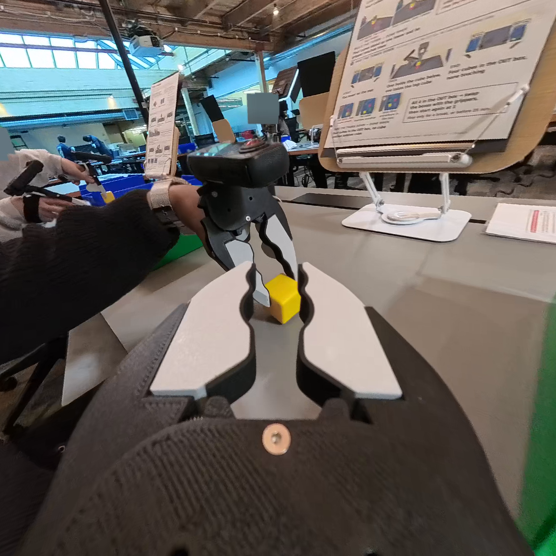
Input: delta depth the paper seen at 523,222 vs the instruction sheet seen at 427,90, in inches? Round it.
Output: Roughly 3 inches
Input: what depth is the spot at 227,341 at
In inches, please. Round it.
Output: Roughly 3 inches
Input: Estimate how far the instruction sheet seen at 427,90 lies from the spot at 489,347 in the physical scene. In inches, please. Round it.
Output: Roughly 15 inches
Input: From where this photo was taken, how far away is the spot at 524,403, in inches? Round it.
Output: Roughly 7 inches
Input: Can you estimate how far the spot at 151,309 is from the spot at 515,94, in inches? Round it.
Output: Roughly 23 inches
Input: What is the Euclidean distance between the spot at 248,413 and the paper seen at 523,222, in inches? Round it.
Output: Roughly 23 inches
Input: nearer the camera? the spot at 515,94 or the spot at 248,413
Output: The spot at 248,413
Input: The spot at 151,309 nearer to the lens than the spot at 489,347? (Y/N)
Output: N
